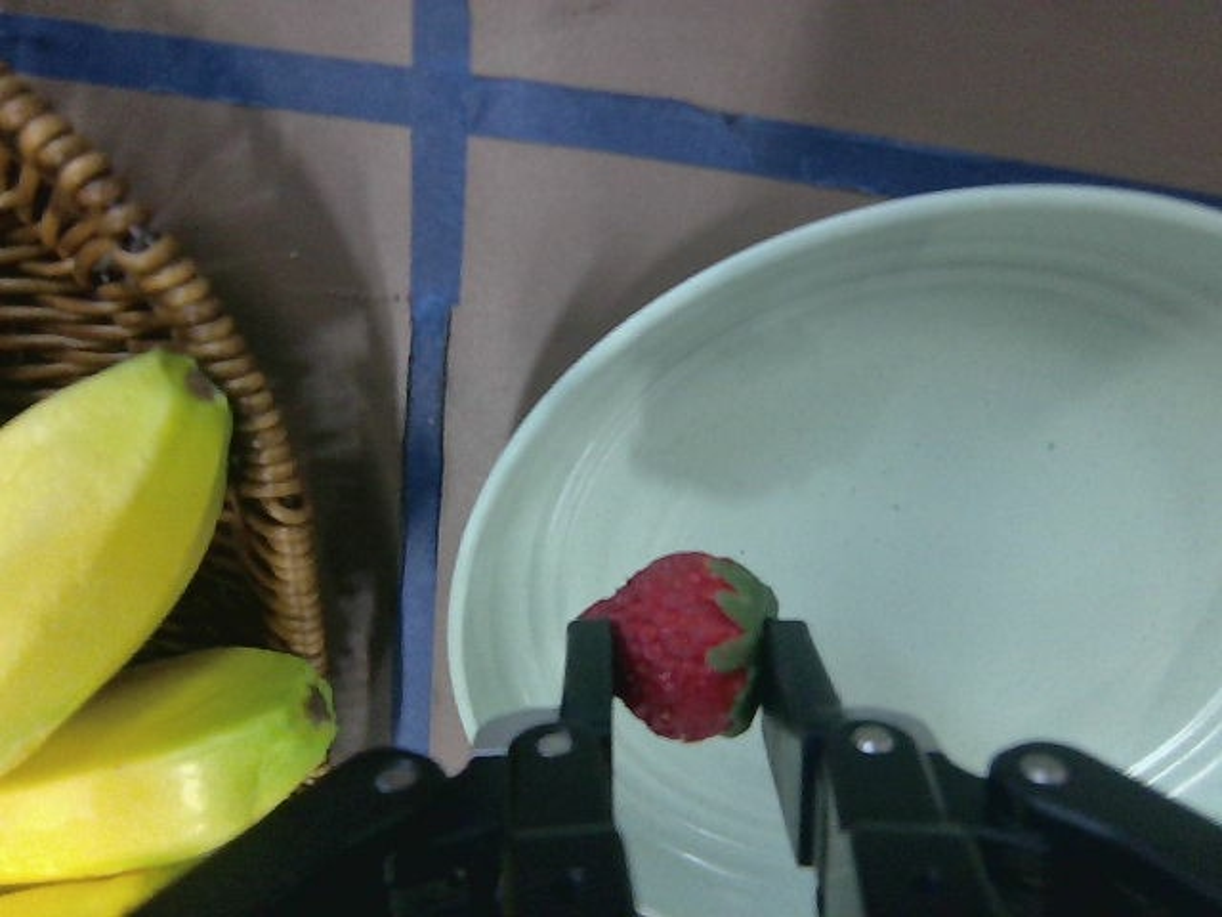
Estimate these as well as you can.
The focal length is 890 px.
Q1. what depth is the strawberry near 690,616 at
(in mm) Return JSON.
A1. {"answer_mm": 141}

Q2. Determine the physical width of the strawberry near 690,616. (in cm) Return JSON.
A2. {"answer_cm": 3.0}

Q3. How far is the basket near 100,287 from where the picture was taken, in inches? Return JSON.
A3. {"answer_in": 6.4}

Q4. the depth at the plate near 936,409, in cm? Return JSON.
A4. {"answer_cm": 16.9}

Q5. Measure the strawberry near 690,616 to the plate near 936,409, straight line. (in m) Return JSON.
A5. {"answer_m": 0.065}

